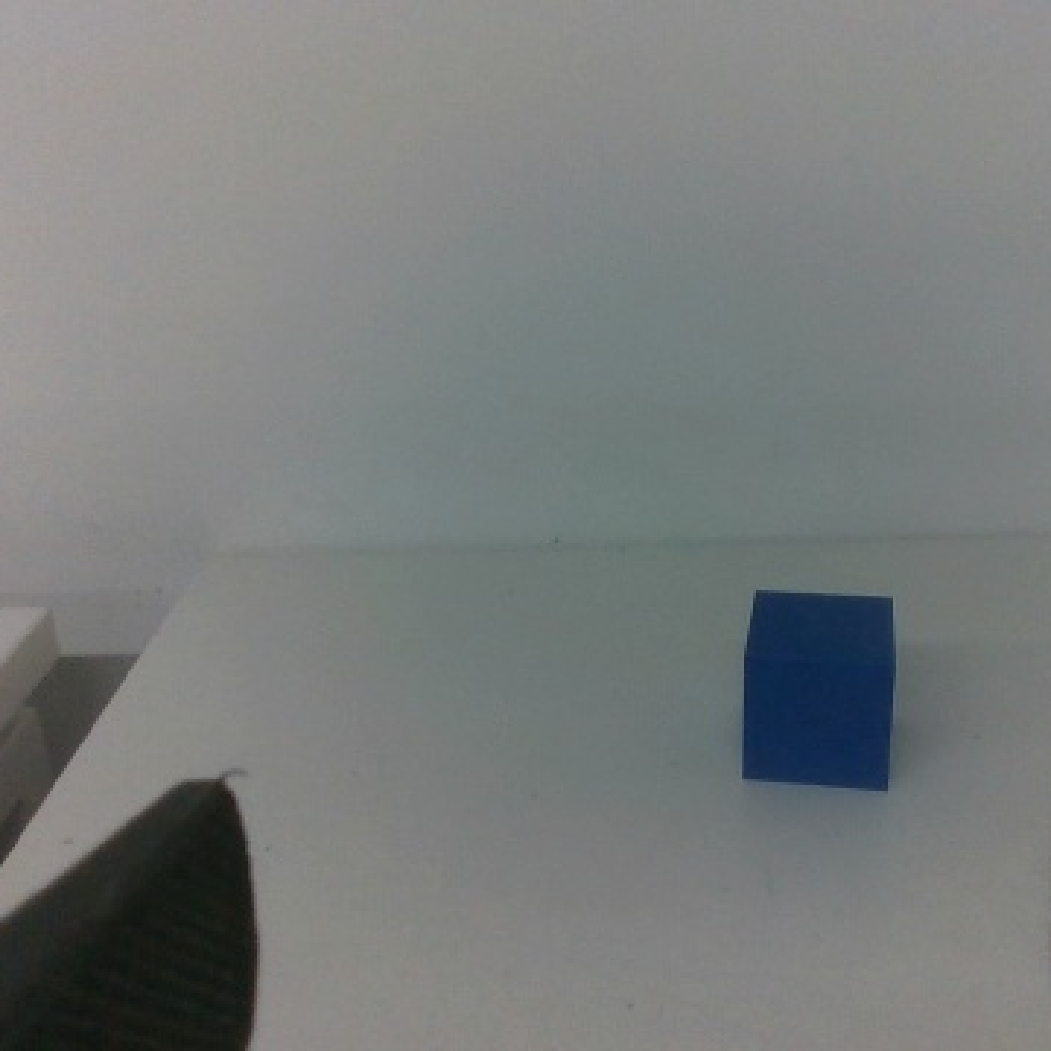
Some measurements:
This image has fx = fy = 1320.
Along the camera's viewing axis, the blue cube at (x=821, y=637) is 0.457 m out.
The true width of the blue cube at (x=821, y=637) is 0.049 m.
